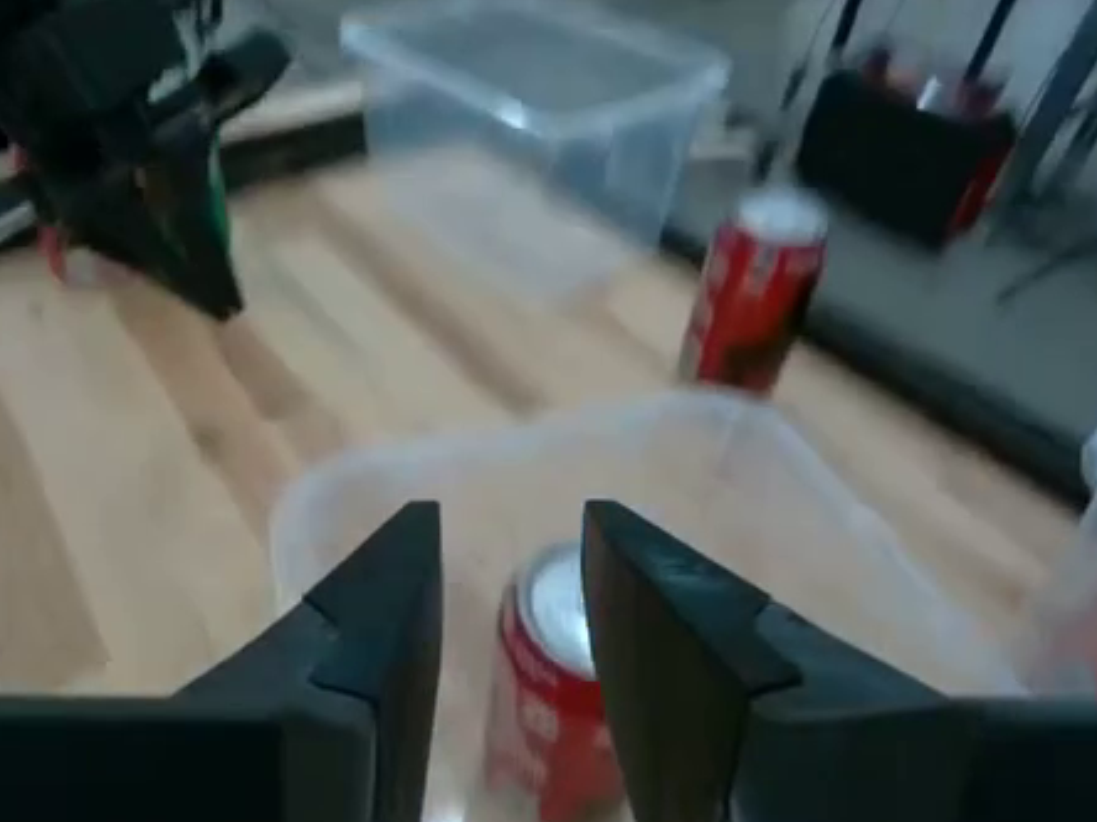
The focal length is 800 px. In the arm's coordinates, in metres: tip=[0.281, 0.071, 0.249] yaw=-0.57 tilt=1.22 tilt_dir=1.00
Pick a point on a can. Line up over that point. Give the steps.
Can: pixel (552, 667)
Spot straight below the gripper: below the picture
Gap right in the picture ~ 0.023 m
Gap up in the picture ~ 0.060 m
Picture right, in the arm's axes = (cos(yaw), sin(yaw)) = (cos(-0.57), sin(-0.57)) = (0.842, -0.540)
Picture up, in the arm's axes = (-sin(yaw), cos(yaw)) = (0.540, 0.842)
Move = gap right * picture right + gap up * picture up = 0.023 * (0.842, -0.540) + 0.060 * (0.540, 0.842) = (0.052, 0.038) m
Target = tip + move = (0.281, 0.071) + (0.052, 0.038) = (0.333, 0.109) m
Distance to move = sqrt(0.052**2 + 0.038**2) = 0.064 m
Lined up before the move (within 0.02 m)? 0.064 >= 0.02, so no
